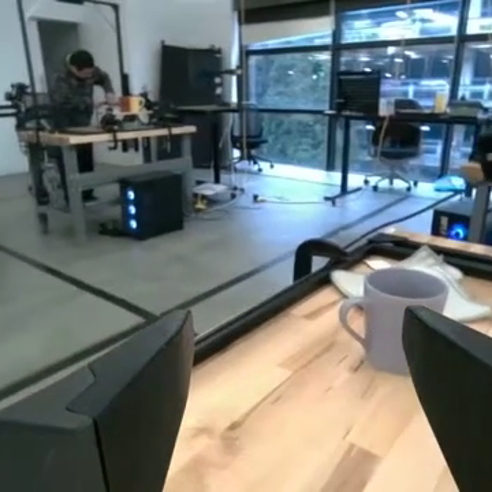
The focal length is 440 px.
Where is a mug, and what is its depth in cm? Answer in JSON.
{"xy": [390, 282], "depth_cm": 52.2}
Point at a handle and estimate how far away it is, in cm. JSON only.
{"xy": [356, 301], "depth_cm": 50.3}
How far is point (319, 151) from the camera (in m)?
5.272
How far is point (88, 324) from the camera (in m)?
2.239
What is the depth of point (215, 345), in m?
0.539
